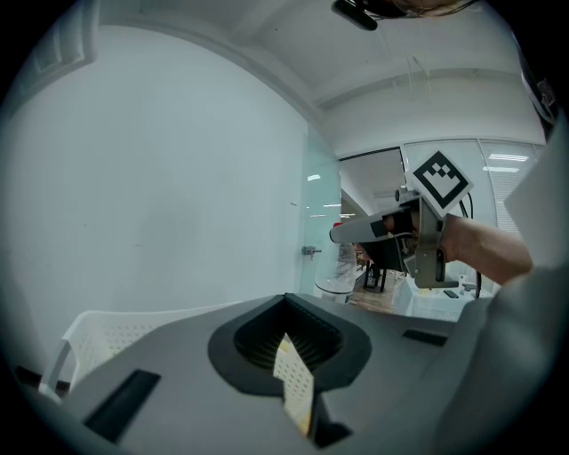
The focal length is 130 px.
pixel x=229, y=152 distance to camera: 751 mm.
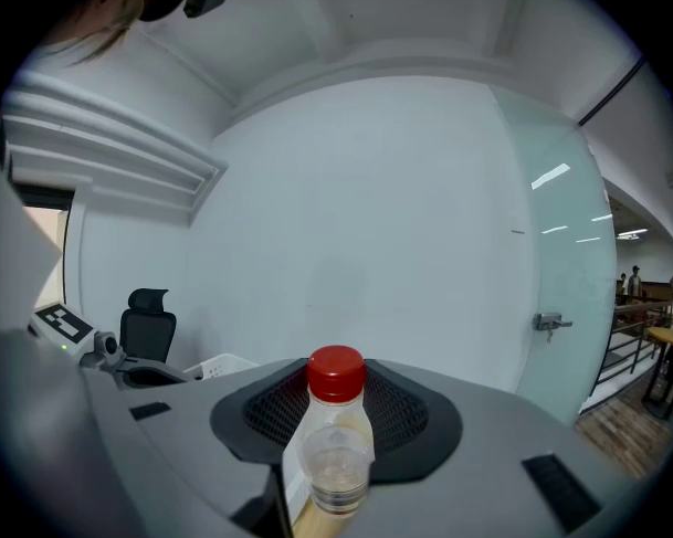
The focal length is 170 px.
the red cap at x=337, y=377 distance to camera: 84 mm.
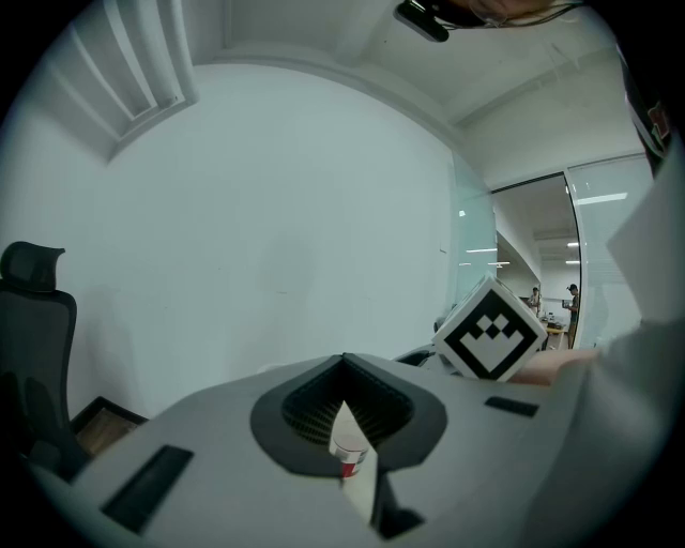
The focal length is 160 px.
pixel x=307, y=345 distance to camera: 736 mm.
